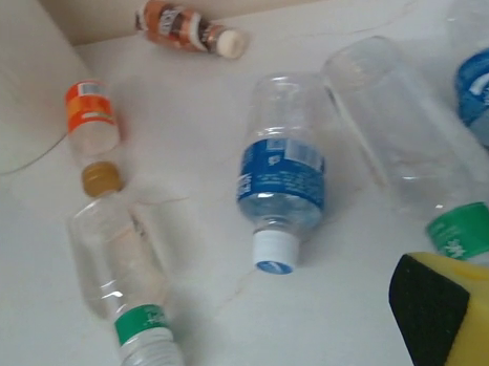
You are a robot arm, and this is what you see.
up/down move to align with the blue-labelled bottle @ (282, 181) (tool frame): 91 mm down
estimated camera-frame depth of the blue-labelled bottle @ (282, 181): 283 mm
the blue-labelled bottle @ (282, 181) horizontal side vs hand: right
